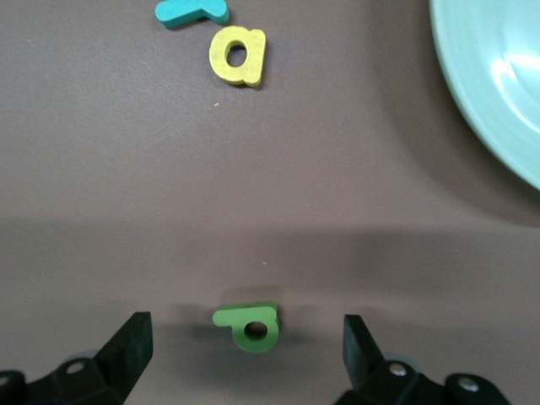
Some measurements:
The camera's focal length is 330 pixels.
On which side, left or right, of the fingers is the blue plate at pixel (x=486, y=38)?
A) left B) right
B
